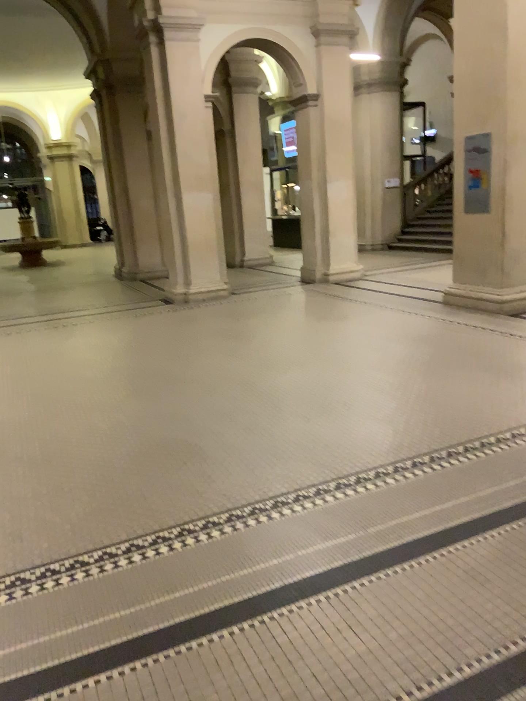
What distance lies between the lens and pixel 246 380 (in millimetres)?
4992

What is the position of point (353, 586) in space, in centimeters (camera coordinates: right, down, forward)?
(37, 97, 232)

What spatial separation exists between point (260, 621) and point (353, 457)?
1453 mm

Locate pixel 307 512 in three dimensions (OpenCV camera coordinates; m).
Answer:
(0.22, 0.84, 2.89)

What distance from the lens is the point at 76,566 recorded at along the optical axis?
257 cm

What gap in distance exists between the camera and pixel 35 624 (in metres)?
2.22

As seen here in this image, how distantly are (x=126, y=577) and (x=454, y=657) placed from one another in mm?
1333

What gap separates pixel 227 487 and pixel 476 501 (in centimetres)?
129

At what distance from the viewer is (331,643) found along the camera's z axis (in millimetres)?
2029

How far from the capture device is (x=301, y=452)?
11.8ft

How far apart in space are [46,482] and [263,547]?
1509mm

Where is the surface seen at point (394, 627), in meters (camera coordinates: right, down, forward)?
(0.48, 1.02, 2.08)

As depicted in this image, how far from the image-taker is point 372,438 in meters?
3.69

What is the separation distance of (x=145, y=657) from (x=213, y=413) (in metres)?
2.36

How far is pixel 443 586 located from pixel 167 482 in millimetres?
1630

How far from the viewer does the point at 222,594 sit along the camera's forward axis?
2.33 meters

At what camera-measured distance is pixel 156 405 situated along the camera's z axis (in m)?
4.57

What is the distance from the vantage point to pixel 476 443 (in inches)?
137
